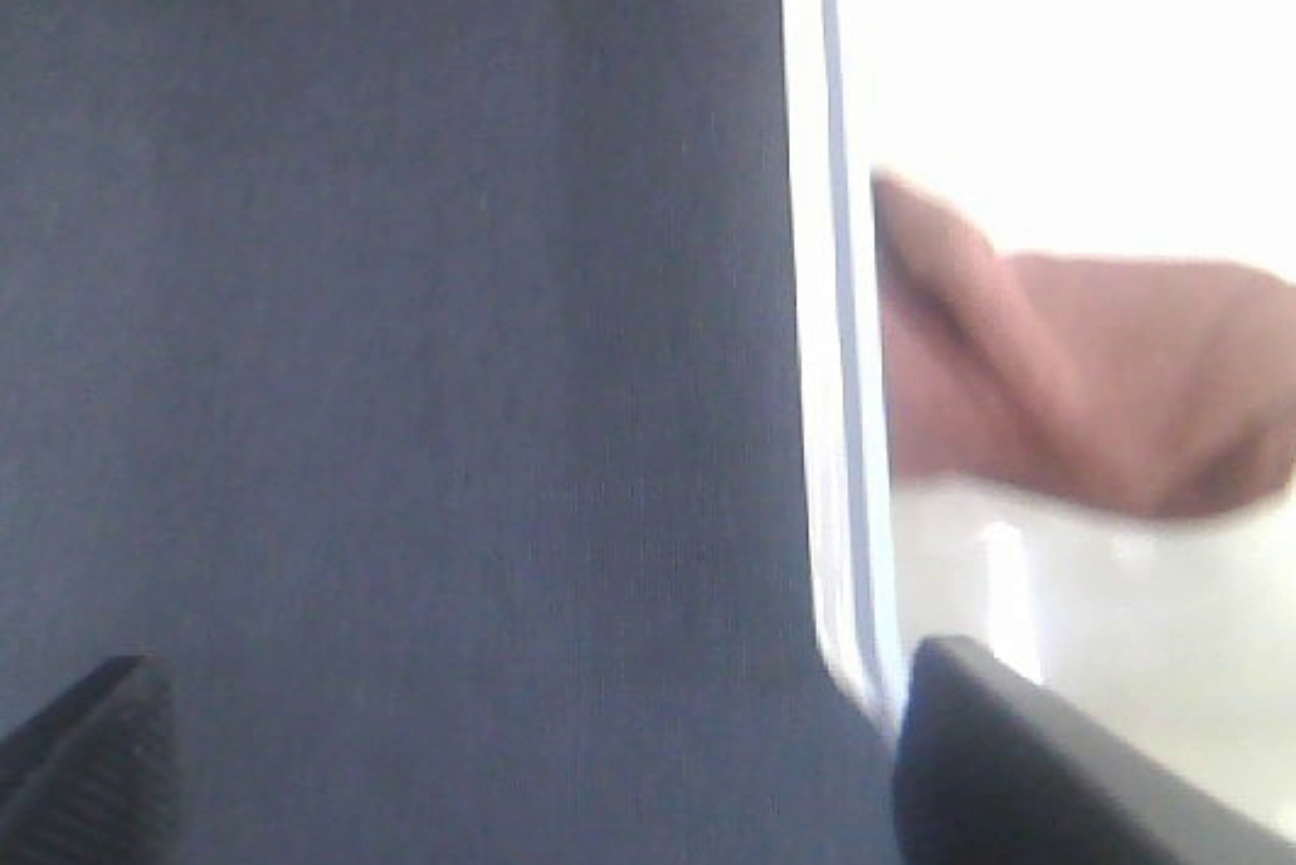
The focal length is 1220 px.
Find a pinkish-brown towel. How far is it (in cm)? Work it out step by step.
Location: (1075, 378)
Endpoints: (1058, 499), (1098, 256)
Size in the image = √((1098 - 1058)² + (499 - 256)²) = 246 px
True size ≈ 8.8 cm
Depth = focal length · true size / size in the image = 1220 · 8.8 / 246 = 43.6 cm
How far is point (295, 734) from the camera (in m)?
0.442
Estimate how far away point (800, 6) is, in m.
0.463
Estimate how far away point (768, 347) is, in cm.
44.4
